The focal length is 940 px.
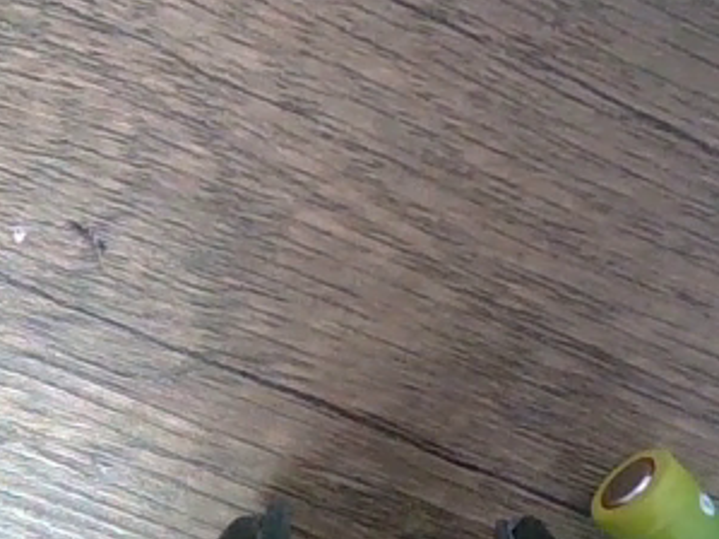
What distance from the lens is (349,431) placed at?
0.321 feet

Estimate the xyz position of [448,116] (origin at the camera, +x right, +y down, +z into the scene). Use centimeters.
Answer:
(0.9, -1.5, 9.3)

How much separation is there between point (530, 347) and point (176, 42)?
0.154 feet

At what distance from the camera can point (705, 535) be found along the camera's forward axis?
0.090 m

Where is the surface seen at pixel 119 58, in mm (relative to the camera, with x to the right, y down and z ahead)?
(-24, -21, 93)

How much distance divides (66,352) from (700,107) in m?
0.069

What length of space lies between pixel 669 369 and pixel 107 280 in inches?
2.30

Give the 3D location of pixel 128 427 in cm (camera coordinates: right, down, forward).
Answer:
(-2.4, 1.6, 9.8)

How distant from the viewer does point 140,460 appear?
0.099 m

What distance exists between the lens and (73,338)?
0.319ft

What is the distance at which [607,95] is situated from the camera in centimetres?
9.2

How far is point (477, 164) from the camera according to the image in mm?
94

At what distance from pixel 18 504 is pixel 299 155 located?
0.154 ft

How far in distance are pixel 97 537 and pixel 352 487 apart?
2.7 centimetres

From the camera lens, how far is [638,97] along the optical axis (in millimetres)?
92

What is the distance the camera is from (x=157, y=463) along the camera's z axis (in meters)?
0.099

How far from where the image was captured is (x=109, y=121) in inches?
3.71
